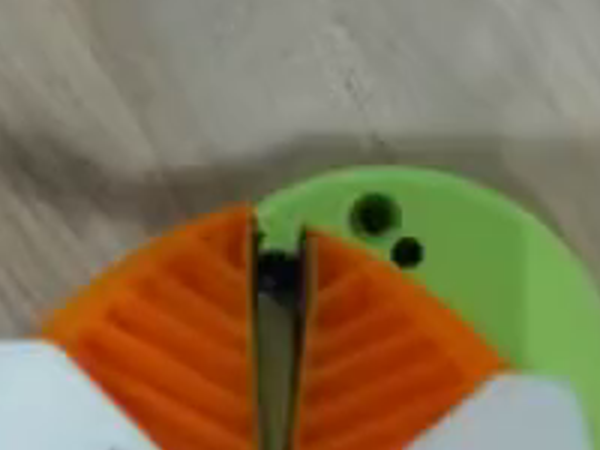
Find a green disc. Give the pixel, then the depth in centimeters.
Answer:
(505, 298), 20.6 centimeters

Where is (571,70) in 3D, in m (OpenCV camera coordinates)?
(0.056, -0.032, 0.229)

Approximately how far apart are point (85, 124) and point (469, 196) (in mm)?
82

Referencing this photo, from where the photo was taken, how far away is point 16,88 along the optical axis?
0.758 ft

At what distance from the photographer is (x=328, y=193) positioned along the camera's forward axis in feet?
0.681

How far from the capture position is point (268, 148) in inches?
9.04

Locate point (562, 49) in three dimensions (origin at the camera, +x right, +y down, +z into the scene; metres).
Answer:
(0.054, -0.036, 0.229)

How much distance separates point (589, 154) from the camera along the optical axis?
0.228 metres

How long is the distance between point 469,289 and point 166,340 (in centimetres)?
6.6

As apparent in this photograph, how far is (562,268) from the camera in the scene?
0.206 metres

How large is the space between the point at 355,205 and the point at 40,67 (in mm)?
75

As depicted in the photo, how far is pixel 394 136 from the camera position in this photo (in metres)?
0.229

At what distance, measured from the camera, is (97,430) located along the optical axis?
146 millimetres

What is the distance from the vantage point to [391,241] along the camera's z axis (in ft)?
0.683
